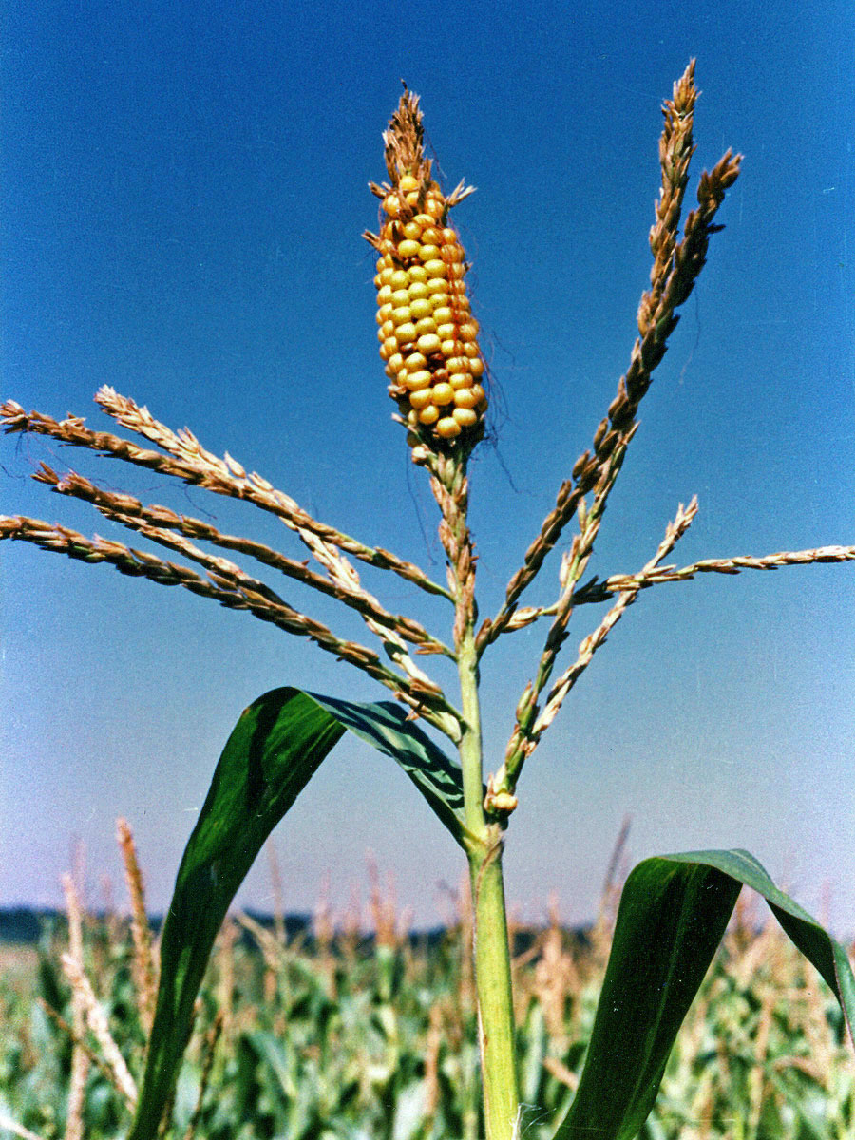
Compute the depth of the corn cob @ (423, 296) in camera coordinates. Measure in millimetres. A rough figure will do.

438 mm

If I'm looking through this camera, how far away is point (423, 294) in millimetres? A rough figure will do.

437 mm

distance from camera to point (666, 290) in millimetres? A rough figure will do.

383 mm

